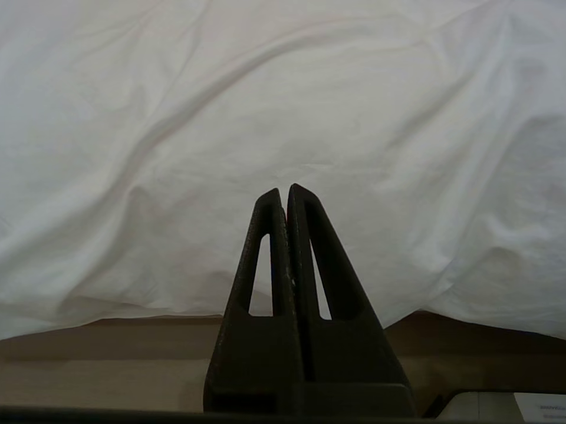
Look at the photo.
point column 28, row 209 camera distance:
29cm
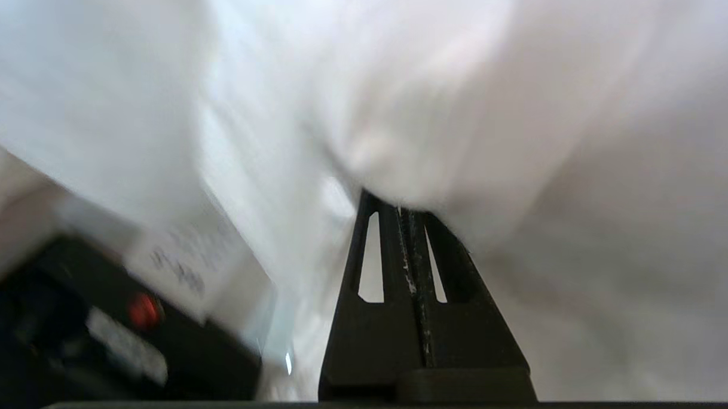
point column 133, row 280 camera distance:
40cm
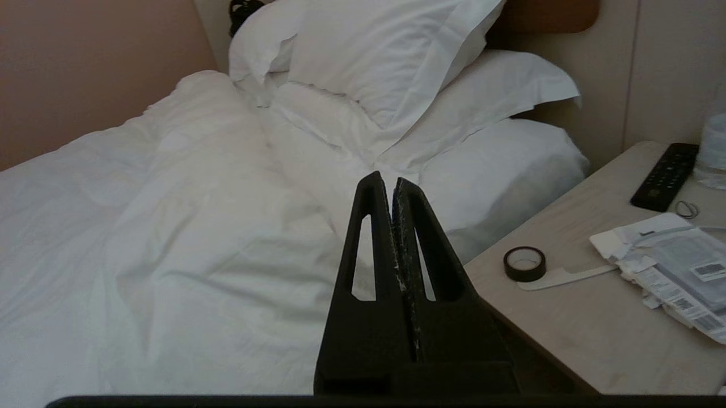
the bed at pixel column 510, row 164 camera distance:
63cm
